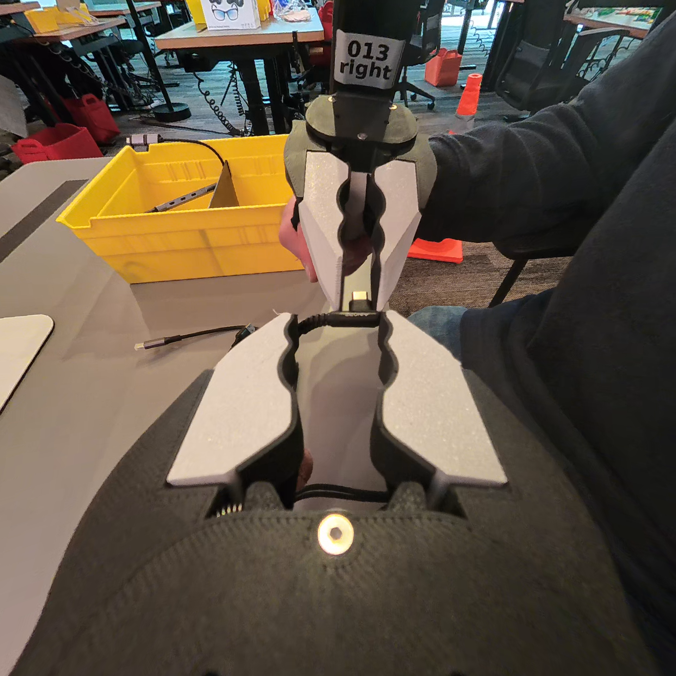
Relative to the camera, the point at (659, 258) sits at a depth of 18.3 centimetres.
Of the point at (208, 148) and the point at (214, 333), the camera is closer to the point at (214, 333).
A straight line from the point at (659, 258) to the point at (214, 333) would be 38.8 centimetres long.
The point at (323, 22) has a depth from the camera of 176.9 centimetres.
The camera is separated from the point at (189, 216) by 31.3 centimetres.
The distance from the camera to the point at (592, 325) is 21.7 centimetres.
